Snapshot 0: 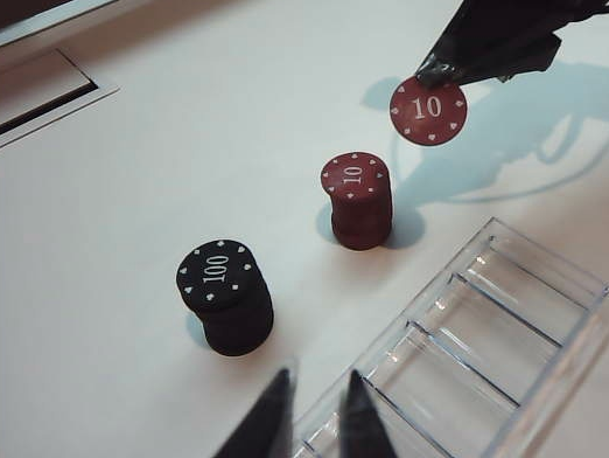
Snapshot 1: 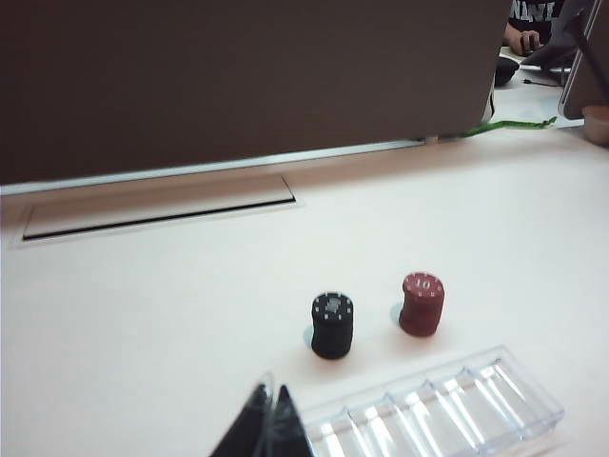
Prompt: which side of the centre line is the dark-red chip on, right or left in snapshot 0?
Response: right

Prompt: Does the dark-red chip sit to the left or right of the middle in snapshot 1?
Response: right

